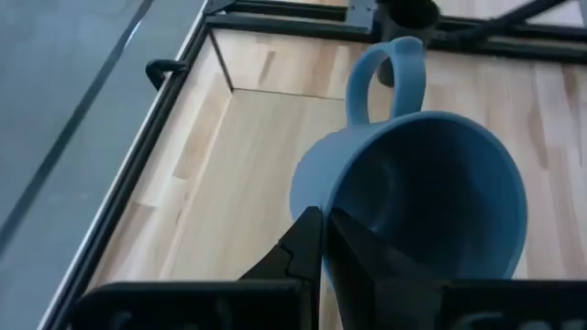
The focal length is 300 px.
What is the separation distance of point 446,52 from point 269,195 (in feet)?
1.415

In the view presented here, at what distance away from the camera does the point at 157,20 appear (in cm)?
193.9

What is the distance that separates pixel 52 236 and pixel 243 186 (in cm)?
141.3

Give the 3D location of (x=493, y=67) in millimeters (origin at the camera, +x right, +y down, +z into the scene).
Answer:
(357, -182, 530)

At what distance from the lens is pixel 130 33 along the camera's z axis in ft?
6.247

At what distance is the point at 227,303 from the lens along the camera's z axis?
0.115ft

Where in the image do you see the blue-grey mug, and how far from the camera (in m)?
(414, 192), 0.164 m

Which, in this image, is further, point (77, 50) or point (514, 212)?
point (77, 50)

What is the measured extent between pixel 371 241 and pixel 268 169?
35.7 cm

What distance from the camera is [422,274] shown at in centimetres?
6.0

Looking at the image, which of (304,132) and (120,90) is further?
(120,90)

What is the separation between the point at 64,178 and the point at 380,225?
5.828 feet

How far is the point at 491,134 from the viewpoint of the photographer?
11.4cm

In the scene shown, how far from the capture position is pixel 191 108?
539 mm

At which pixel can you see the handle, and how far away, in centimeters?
(385, 74), 51.2 centimeters

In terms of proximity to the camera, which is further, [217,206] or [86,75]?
[86,75]

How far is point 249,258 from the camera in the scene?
0.376m

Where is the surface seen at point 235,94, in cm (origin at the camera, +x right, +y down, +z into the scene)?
(-10.0, -12.0, 48.7)

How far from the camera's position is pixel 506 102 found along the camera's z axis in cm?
49.8
